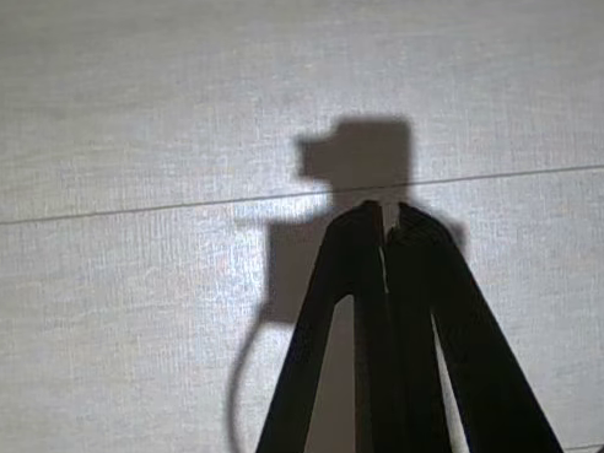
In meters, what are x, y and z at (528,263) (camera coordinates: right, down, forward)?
(0.159, 0.026, 0.559)

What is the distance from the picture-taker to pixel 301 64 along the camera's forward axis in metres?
0.565

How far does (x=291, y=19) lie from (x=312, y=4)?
0.058ft

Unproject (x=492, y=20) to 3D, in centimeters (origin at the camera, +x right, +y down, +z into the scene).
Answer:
(13.2, -14.2, 55.9)

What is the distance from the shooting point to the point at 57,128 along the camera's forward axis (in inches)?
22.53

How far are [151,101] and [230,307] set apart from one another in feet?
0.508

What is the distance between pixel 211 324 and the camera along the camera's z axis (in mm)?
567

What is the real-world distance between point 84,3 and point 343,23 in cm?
18.2

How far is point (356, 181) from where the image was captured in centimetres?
56.3

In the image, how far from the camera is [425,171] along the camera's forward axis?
22.14 inches

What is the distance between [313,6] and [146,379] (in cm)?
28.8

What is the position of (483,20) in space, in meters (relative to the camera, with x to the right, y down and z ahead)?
(0.125, -0.142, 0.559)

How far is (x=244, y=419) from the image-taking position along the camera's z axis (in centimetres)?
56.7

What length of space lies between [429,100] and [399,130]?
1.16 inches

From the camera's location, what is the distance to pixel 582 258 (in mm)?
557

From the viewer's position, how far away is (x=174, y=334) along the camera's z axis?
56.8 cm

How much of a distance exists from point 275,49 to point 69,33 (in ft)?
0.478

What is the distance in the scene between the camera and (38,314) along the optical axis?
57.3cm
